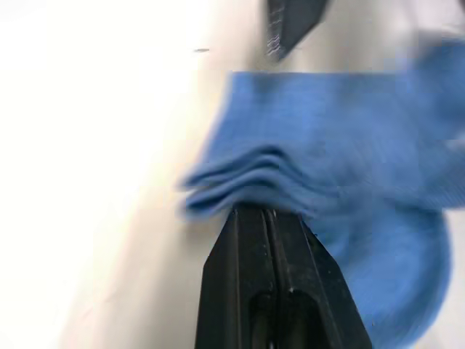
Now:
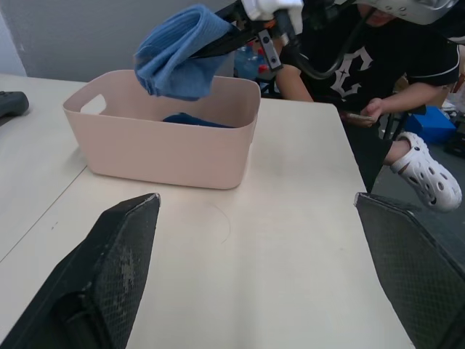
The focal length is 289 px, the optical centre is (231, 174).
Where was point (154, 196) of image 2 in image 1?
on the gripper
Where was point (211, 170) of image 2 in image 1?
out of view
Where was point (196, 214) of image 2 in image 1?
out of view
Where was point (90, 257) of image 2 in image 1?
on the gripper
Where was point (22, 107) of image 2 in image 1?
out of view
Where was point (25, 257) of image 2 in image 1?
out of view
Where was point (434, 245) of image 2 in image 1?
on the gripper
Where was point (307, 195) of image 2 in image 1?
out of view
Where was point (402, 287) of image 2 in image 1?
on the gripper
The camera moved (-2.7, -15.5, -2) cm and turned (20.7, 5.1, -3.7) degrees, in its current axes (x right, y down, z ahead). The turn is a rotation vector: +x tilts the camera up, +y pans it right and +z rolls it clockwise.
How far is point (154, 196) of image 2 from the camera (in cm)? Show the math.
In image 1: it moves with the camera, so can't triangulate
Depth by eye ≈ 9.5 cm
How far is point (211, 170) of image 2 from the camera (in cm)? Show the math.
In image 1: out of view, so can't triangulate
Depth by eye ≈ 34.5 cm
